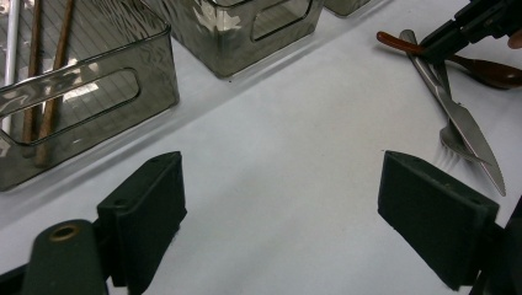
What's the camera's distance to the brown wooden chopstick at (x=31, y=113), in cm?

Around 21.1cm.

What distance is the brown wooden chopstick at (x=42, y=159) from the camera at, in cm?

Around 18.6cm.

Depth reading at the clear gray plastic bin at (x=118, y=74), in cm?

Around 25.3cm.

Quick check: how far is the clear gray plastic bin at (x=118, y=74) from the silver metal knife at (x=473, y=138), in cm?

Around 34.4cm.

